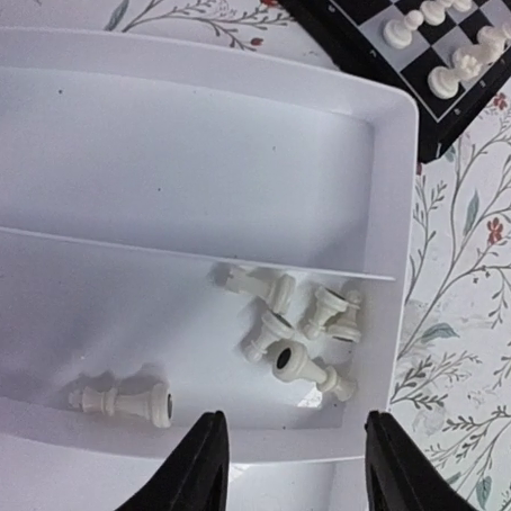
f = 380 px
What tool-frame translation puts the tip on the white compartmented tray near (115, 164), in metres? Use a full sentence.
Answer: For the tool tip to get to the white compartmented tray near (115, 164), move it 0.080 m to the left, 0.049 m up and 0.089 m forward.
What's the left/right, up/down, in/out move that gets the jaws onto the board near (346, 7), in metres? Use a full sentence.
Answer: Relative to the jaws and in their own frame, the board near (346, 7) is 0.025 m to the right, 0.119 m up and 0.144 m forward.
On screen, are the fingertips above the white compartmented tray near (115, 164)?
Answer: No.
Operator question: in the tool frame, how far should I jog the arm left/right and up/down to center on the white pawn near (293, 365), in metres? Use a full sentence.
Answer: To center the white pawn near (293, 365) on the tool axis, the gripper moves 0.002 m to the left and 0.030 m down.
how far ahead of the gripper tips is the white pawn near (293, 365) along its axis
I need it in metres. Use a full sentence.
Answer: The forward offset of the white pawn near (293, 365) from the gripper's fingertips along the gripper's axis is 0.055 m.
